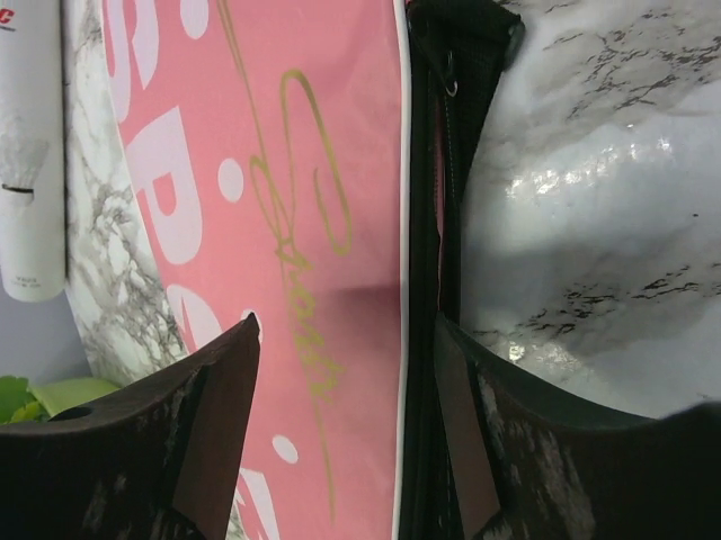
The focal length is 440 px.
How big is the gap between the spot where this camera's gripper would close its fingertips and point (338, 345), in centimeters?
6.6

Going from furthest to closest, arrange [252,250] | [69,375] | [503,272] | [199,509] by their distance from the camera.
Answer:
[69,375]
[252,250]
[503,272]
[199,509]

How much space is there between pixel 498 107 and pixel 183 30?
0.184 m

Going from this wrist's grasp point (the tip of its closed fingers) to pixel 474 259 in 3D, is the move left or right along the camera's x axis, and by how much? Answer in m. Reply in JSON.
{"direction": "right", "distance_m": 0.046}

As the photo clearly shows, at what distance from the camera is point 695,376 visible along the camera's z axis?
0.390 feet

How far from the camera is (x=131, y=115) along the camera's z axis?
0.965 feet

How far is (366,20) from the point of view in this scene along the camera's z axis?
0.498 ft

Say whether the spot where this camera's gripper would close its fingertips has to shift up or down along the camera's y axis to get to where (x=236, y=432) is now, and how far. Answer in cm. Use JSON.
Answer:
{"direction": "down", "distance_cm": 2.5}

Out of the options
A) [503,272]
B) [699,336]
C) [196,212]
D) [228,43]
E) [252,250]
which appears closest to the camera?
[699,336]

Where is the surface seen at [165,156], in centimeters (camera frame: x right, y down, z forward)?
(-12.6, -7.3, 27.9)

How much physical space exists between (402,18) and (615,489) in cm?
14.0

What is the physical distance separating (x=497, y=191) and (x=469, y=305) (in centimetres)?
4.3

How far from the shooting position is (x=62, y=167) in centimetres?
45.8

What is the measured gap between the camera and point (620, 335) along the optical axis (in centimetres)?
12.9

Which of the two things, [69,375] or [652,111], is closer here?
[652,111]

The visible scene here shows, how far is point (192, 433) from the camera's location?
91mm

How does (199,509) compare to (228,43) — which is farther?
(228,43)

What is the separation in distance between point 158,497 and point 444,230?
0.116m

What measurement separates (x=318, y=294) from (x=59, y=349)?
60.0 cm

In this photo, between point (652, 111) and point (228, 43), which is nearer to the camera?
point (652, 111)

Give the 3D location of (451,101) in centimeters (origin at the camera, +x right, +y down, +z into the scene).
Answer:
(2.8, -5.5, 14.2)

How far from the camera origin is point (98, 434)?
0.197 ft

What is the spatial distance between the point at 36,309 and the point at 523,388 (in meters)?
0.724

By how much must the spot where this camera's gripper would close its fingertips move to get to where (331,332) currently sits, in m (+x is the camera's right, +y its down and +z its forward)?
(-0.009, 0.009, 0.065)

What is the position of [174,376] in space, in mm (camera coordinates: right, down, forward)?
(-42, 23, 97)

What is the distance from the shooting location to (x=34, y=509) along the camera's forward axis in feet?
0.174

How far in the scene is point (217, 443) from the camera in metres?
0.107
